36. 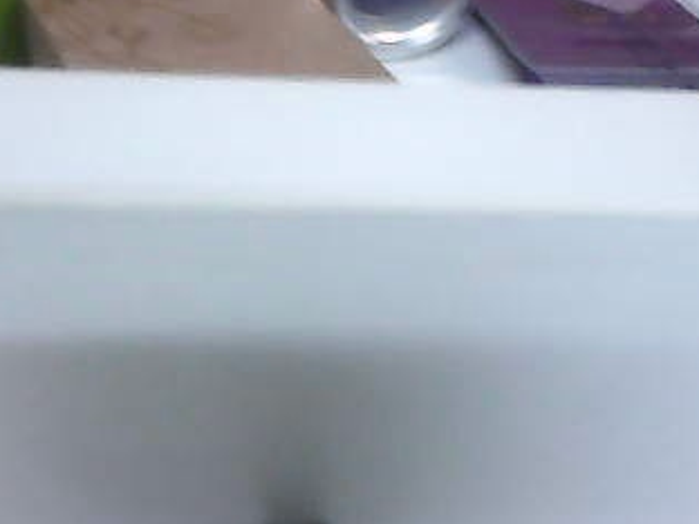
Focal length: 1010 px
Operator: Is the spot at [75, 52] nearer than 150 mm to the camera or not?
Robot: no
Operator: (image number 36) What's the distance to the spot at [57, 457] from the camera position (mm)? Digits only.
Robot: 100
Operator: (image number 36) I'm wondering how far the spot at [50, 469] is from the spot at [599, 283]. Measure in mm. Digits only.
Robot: 55
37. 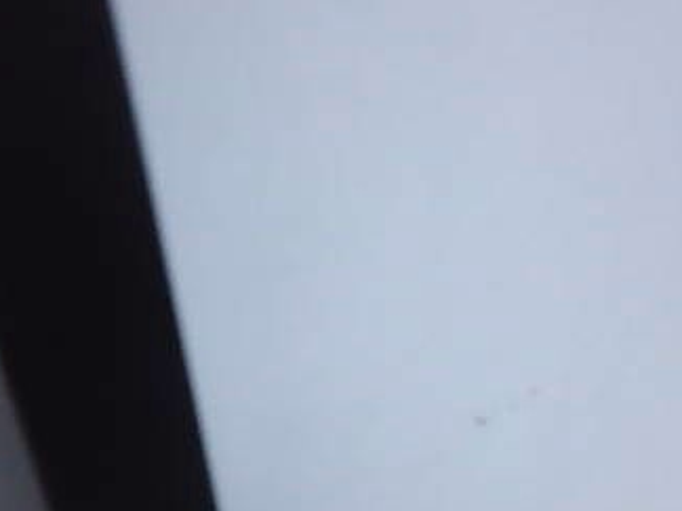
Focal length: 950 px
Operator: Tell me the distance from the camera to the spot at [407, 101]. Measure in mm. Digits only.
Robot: 78
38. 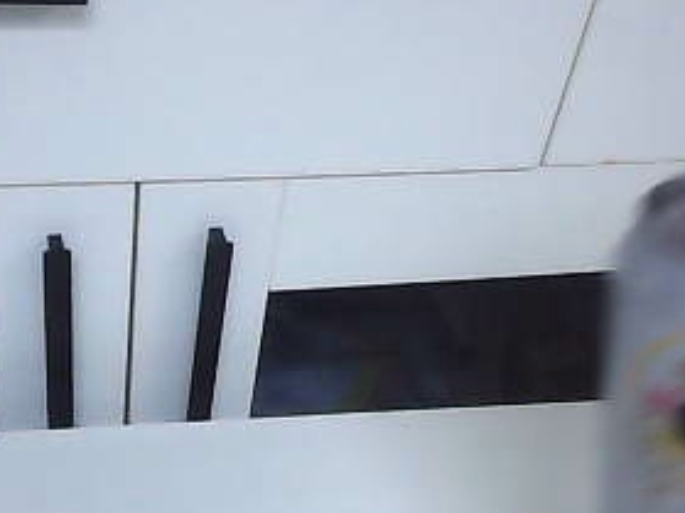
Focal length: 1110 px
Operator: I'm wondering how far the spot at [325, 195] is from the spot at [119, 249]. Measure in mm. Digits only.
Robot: 103
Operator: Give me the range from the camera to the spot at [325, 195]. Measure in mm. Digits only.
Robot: 544
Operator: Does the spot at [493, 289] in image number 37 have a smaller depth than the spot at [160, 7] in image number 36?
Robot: yes
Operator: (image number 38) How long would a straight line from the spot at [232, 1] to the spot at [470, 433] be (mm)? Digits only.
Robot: 251
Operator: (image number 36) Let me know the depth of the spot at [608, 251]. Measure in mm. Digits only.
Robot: 87
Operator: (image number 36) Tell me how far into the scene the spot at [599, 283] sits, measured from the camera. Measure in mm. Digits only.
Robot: 90
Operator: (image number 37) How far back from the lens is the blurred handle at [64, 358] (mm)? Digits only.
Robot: 73
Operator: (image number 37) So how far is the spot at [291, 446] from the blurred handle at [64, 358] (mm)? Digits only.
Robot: 27
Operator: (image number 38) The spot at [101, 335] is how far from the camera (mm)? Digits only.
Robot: 559
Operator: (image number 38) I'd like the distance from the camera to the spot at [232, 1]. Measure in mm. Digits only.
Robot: 467
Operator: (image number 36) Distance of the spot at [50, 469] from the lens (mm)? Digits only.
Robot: 101
